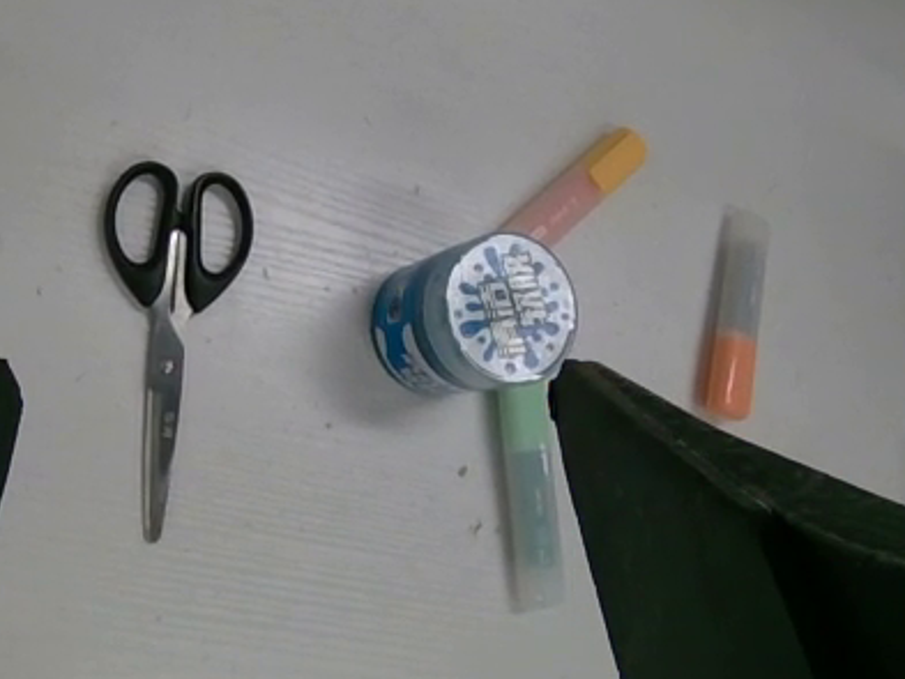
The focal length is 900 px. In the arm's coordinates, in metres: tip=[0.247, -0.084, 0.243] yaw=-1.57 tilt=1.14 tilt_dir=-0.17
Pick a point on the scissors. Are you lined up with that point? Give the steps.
Scissors: at (171, 284)
Where the gripper would land if it went straight down: (100, 439)
Gap right in the image ≈ 0.026 m
Gap up in the image ≈ 0.065 m
Image right, in the arm's axes = (cos(yaw), sin(yaw)) = (cos(-1.57), sin(-1.57)) = (0.001, -1.000)
Image up, in the arm's axes = (-sin(yaw), cos(yaw)) = (1.000, 0.001)
Move = gap right × image right + gap up × image up = 0.026 × (0.001, -1.000) + 0.065 × (1.000, 0.001) = (0.065, -0.026) m
Target = tip + move = (0.247, -0.084) + (0.065, -0.026) = (0.312, -0.110) m
Distance to move = √(0.065² + (-0.026)²) = 0.070 m
Lined up (within 0.02 m)? 0.070 ≥ 0.02, so no
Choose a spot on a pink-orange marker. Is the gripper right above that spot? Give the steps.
Pink-orange marker: at (618, 157)
Where the gripper would land if it went straight down: (100, 439)
Gap right in the image ≈ 0.255 m
Gap up in the image ≈ 0.147 m
Image right, in the arm's axes = (cos(yaw), sin(yaw)) = (cos(-1.57), sin(-1.57)) = (0.001, -1.000)
Image up, in the arm's axes = (-sin(yaw), cos(yaw)) = (1.000, 0.001)
Move = gap right × image right + gap up × image up = 0.255 × (0.001, -1.000) + 0.147 × (1.000, 0.001) = (0.147, -0.255) m
Target = tip + move = (0.247, -0.084) + (0.147, -0.255) = (0.394, -0.339) m
Distance to move = √(0.147² + (-0.255)²) = 0.294 m
Lined up (within 0.02 m)? 0.294 ≥ 0.02, so no
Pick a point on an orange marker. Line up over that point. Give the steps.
Orange marker: at (744, 231)
Where the gripper would land if it went straight down: (100, 439)
Gap right in the image ≈ 0.353 m
Gap up in the image ≈ 0.120 m
Image right, in the arm's axes = (cos(yaw), sin(yaw)) = (cos(-1.57), sin(-1.57)) = (0.001, -1.000)
Image up, in the arm's axes = (-sin(yaw), cos(yaw)) = (1.000, 0.001)
Move = gap right × image right + gap up × image up = 0.353 × (0.001, -1.000) + 0.120 × (1.000, 0.001) = (0.120, -0.353) m
Target = tip + move = (0.247, -0.084) + (0.120, -0.353) = (0.367, -0.437) m
Distance to move = √(0.120² + (-0.353)²) = 0.373 m
Lined up already (within 0.02 m)? 0.373 ≥ 0.02, so no
